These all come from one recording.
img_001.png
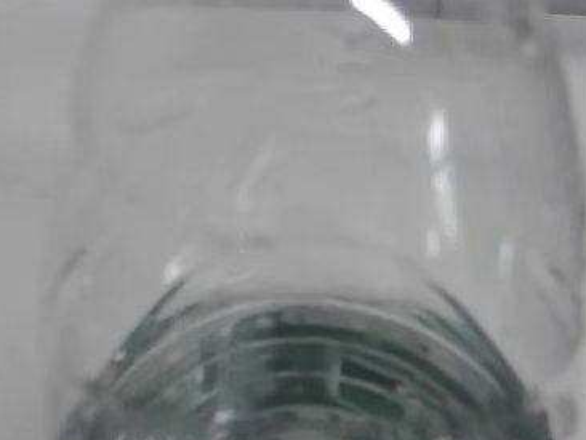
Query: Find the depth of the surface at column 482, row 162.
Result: about 37.6cm
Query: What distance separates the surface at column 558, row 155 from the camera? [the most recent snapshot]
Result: about 38.4cm
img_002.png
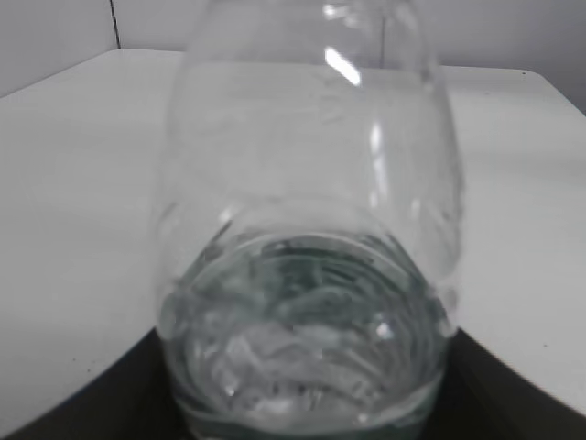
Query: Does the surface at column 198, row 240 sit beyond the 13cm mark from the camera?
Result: yes
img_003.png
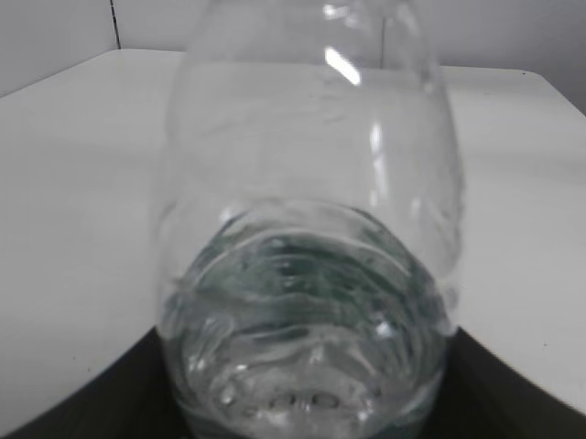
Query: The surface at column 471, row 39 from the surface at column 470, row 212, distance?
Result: about 35.5cm
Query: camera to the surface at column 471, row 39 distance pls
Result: about 56.1cm
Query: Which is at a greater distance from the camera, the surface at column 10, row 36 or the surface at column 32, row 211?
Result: the surface at column 10, row 36
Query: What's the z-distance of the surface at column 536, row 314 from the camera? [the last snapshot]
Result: about 22.0cm
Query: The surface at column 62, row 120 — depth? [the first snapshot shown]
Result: about 40.5cm
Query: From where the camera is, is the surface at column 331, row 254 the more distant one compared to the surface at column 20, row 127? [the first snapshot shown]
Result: no
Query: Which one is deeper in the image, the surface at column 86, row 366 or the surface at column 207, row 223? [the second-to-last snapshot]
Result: the surface at column 207, row 223
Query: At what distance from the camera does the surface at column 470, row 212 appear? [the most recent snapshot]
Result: about 29.5cm
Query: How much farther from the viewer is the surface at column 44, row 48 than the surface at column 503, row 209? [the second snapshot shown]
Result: about 21.8cm
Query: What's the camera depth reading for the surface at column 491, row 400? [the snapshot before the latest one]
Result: about 7.6cm
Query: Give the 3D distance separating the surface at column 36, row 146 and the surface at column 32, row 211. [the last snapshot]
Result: about 10.1cm
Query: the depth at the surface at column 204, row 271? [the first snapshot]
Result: about 29.0cm
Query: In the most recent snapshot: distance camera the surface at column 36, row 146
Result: about 36.8cm
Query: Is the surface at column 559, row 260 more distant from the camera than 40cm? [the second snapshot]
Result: no
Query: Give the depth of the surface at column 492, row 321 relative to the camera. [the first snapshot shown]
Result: about 27.4cm
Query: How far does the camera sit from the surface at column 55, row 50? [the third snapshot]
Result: about 53.1cm
